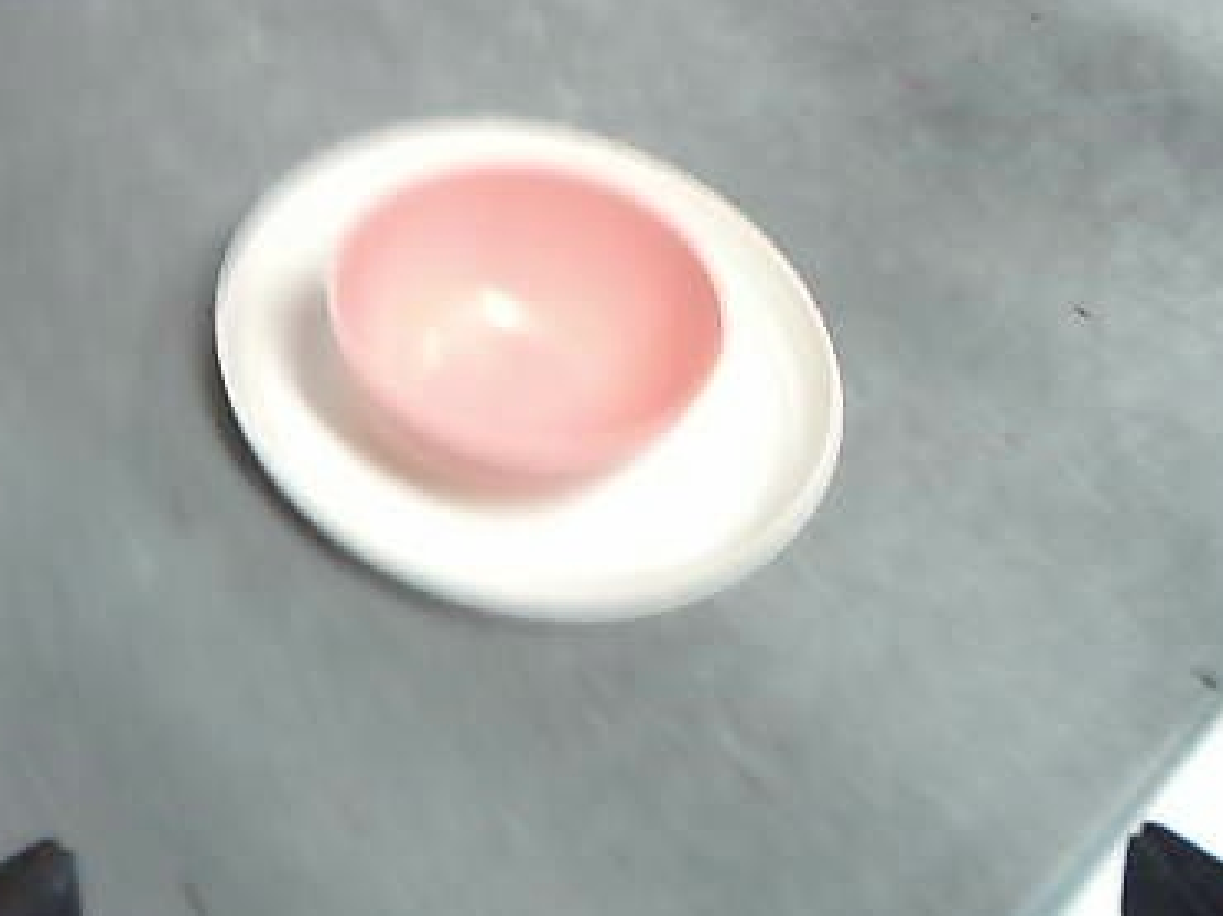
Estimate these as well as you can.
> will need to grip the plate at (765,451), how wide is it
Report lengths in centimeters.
20.6 cm.
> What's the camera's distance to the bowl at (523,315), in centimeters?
50.7 cm.
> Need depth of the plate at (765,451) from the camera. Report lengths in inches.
19.9 in.
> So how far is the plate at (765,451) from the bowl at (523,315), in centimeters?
9.4 cm.
